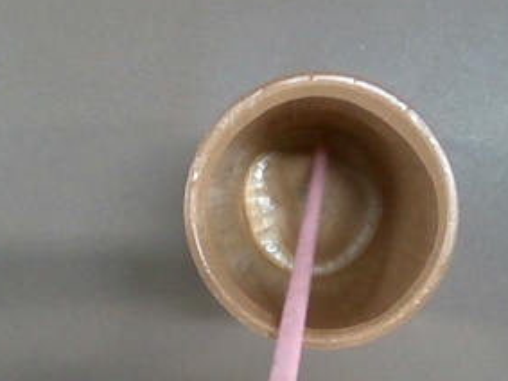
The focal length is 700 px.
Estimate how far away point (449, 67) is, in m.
0.321
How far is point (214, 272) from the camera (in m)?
0.209
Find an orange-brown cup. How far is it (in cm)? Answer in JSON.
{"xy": [390, 216], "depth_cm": 28.5}
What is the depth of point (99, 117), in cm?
32.5
